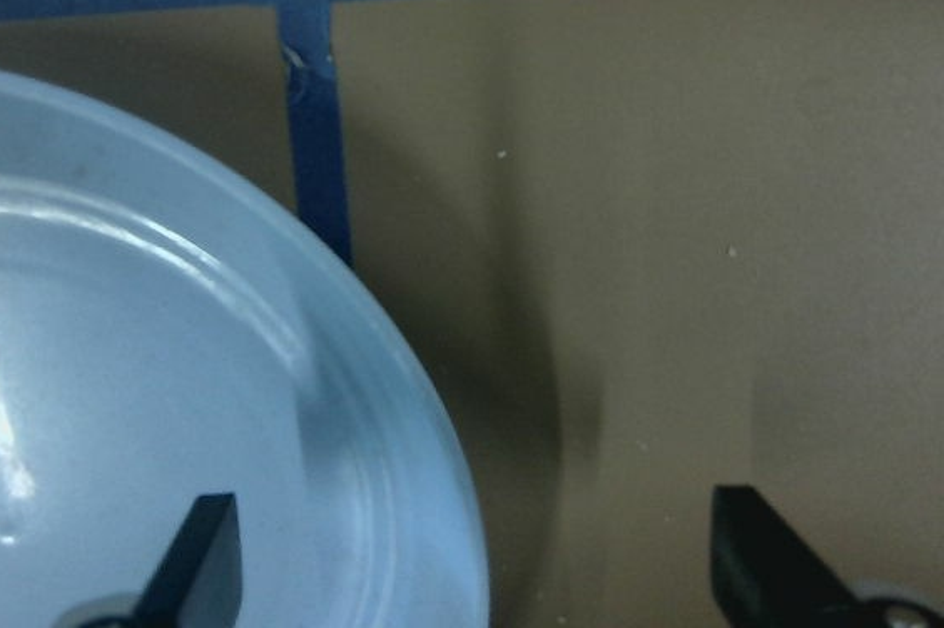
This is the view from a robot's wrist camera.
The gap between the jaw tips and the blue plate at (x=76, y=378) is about 3.3 inches.
